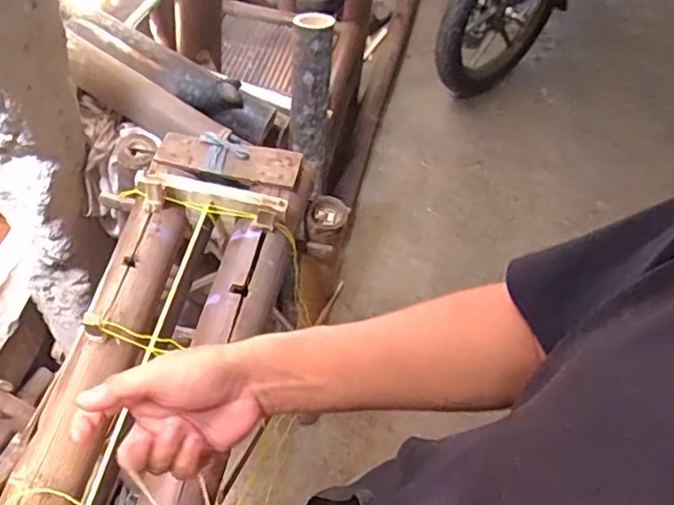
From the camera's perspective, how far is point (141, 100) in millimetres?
973

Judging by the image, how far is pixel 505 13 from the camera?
2190 millimetres

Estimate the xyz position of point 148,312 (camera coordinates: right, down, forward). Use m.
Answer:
(-0.215, 0.068, 0.661)

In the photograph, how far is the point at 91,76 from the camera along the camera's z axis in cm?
94.7

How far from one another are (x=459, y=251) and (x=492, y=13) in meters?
0.872

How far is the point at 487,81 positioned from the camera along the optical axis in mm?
2424

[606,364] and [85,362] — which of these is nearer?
[606,364]

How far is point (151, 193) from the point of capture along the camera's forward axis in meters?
0.682

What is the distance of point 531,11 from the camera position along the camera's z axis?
227.5 cm

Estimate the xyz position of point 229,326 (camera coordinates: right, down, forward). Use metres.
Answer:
(-0.120, 0.081, 0.654)

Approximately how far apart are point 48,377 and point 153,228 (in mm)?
937

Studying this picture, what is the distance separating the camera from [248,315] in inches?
26.26

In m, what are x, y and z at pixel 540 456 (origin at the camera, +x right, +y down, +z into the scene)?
(0.088, 0.091, 0.288)

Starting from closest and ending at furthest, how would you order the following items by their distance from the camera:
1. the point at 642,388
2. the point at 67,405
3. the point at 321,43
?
1. the point at 642,388
2. the point at 67,405
3. the point at 321,43

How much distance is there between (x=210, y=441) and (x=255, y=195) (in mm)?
340

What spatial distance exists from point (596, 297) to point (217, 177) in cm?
46.4

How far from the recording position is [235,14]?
202.2 centimetres

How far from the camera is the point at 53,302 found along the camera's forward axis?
1.161 metres

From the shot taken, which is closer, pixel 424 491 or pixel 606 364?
pixel 606 364

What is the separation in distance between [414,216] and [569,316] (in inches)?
61.69

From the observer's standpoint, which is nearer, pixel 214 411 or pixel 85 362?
pixel 214 411

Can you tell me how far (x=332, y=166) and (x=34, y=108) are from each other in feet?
4.289

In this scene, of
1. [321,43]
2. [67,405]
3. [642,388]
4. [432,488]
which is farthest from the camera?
[321,43]
